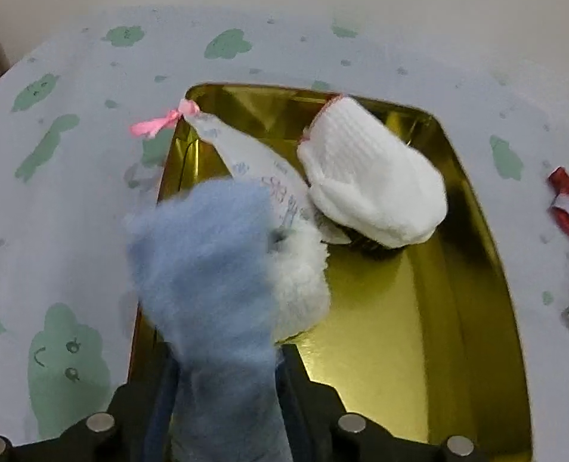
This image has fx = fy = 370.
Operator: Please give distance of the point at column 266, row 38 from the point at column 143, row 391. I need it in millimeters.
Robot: roughly 346 mm
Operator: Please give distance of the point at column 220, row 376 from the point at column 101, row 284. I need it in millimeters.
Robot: roughly 106 mm
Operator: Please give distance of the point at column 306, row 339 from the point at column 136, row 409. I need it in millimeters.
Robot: roughly 108 mm
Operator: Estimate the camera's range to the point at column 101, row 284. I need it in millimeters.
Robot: roughly 169 mm
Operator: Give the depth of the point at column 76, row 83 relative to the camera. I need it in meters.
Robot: roughly 0.267 m
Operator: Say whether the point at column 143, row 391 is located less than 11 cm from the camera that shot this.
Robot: yep
